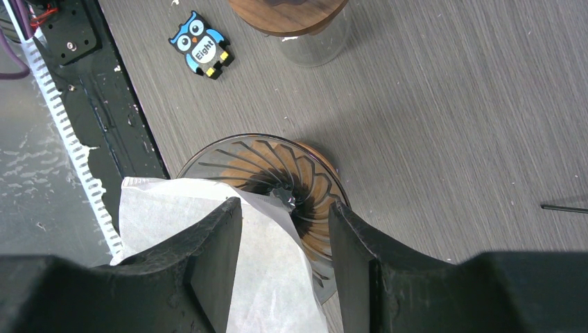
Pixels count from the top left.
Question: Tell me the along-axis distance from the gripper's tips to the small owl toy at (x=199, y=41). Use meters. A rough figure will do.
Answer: About 0.25 m along the axis.

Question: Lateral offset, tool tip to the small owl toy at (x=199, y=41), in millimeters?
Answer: 102 mm to the left, approximately.

